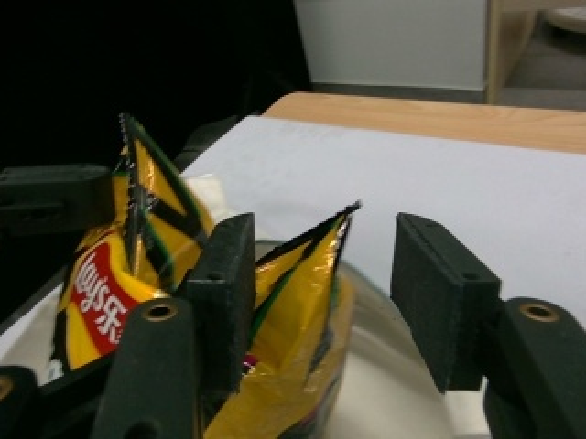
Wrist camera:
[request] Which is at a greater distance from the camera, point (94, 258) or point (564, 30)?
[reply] point (564, 30)
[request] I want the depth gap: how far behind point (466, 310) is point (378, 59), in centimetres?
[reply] ~142.6 cm
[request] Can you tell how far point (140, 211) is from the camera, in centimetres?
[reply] ~14.6 cm
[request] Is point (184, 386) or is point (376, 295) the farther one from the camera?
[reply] point (376, 295)
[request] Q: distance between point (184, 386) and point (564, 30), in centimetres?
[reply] ~207.6 cm
